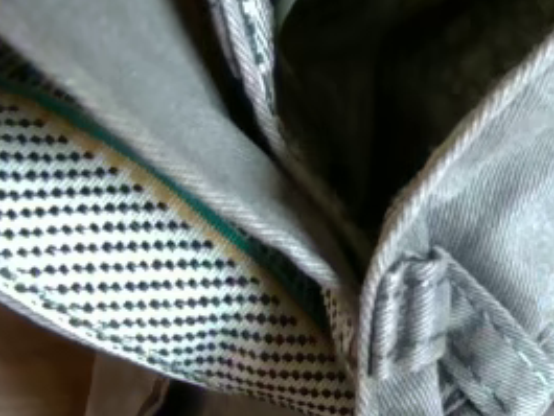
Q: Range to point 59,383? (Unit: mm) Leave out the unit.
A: 307
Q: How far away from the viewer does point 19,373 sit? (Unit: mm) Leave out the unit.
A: 299
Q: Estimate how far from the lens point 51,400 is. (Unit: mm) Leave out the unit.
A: 305
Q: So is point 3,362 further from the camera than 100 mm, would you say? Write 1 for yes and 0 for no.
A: 1
